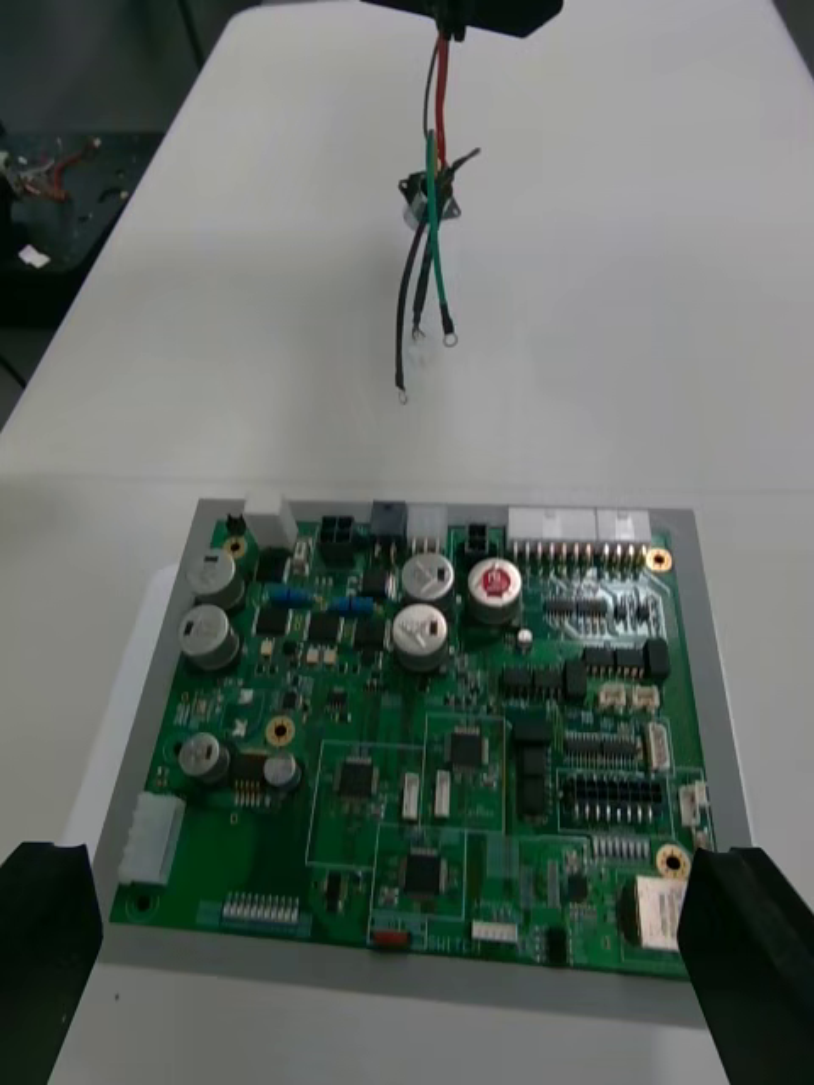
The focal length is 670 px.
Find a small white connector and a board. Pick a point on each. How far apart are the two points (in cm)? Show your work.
Small white connector: pixel (151, 845), depth ≈ 19.3 cm
Board: pixel (567, 770), depth ≈ 20.0 cm
Gap across the image ≈ 12.4 cm
Depth gap = 20.0 − 19.3 = 0.7 cm
Total distance = √(gap across the image² + depth gap²) = √(12.4² + 0.7²) = 12.4 cm
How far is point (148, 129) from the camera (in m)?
2.27
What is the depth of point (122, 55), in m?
2.64
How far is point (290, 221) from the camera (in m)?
0.64
